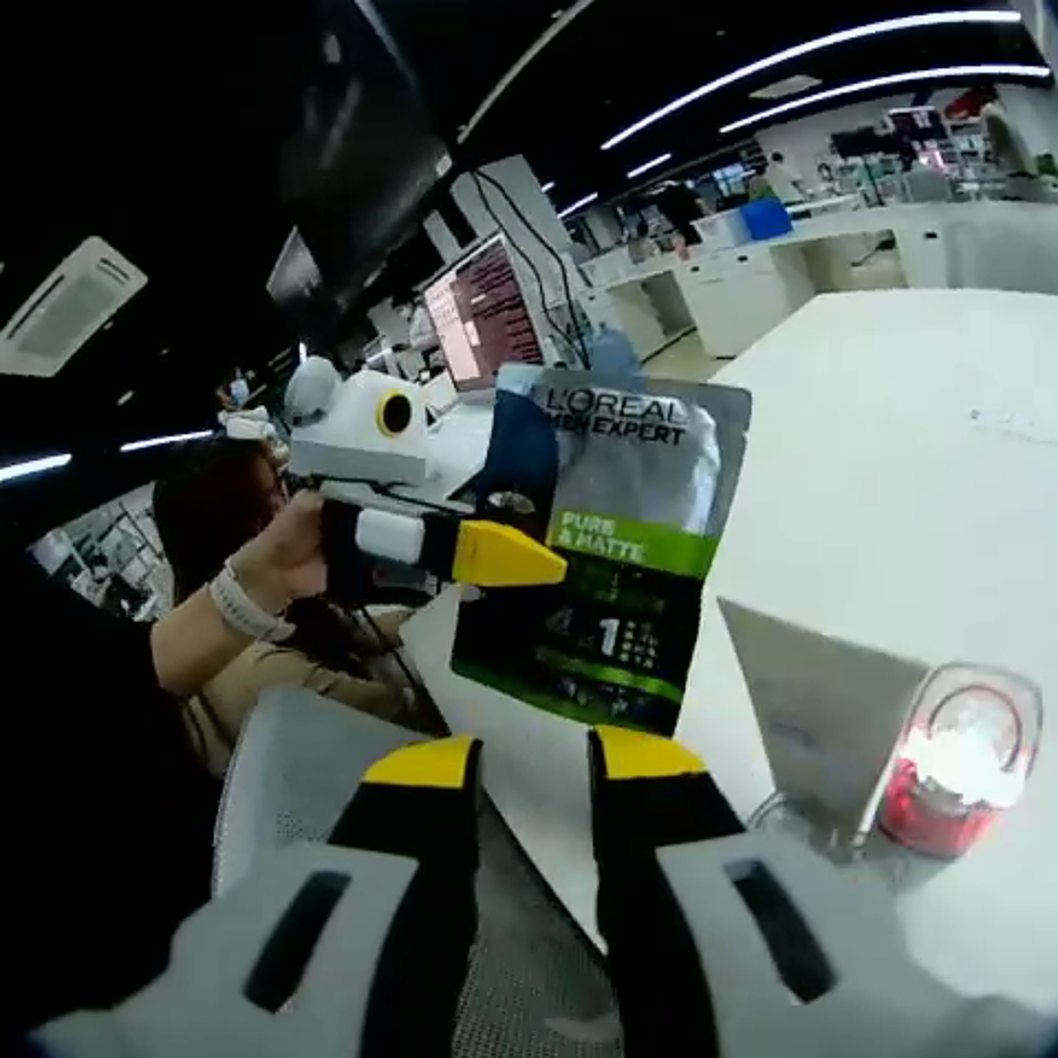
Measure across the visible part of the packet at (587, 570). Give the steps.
Actual span ~ 15.5 cm
Endpoints: (557, 713), (629, 374)
Span in pixels = sqrt((629 - 557)**2 + (713 - 374)**2) = 347 px
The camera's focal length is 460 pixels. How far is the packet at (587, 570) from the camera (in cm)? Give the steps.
Depth = focal length * actual span / span in pixels = 460 * 15.5 / 347 = 20.5 cm
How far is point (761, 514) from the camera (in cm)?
40.8
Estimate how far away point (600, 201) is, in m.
4.759
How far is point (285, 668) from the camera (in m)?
0.474
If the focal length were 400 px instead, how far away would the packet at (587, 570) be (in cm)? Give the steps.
Depth = focal length * actual span / span in pixels = 400 * 15.5 / 347 = 17.9 cm
